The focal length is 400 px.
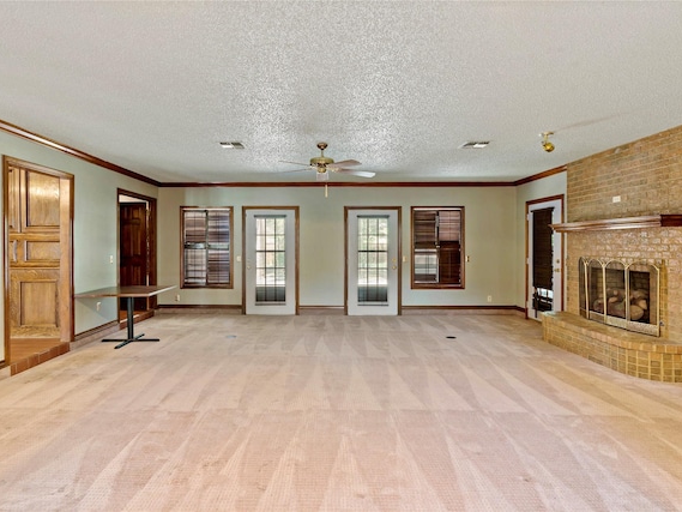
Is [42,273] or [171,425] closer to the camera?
[171,425]

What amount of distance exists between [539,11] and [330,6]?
3.52 ft

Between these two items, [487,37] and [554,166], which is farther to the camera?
[554,166]

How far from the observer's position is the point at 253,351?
16.5 ft

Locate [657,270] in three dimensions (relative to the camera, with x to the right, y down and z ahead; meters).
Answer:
(3.34, 0.15, 4.42)

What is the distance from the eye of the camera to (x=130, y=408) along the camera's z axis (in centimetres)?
323

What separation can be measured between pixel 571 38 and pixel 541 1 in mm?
490

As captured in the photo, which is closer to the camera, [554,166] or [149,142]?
[149,142]

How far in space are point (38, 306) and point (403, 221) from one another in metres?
6.03

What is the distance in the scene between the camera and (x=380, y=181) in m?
7.51

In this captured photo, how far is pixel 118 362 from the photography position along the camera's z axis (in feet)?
14.7

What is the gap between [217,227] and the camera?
7.75 meters

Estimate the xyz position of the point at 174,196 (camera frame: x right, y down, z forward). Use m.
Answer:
(-3.24, -1.16, 7.70)

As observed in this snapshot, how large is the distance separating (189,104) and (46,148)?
242 centimetres

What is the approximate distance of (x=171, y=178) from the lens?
7.13 m

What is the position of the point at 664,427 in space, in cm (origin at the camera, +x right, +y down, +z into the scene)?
(235, 125, 305)

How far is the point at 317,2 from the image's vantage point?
198 centimetres

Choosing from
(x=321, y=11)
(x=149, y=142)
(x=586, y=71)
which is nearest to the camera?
(x=321, y=11)

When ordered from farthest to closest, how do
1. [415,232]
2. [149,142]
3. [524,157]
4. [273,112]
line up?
[415,232] > [524,157] > [149,142] > [273,112]

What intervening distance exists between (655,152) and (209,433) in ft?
17.1

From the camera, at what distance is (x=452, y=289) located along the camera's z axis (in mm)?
7856

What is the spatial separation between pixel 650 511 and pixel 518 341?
147 inches

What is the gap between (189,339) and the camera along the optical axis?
18.3ft
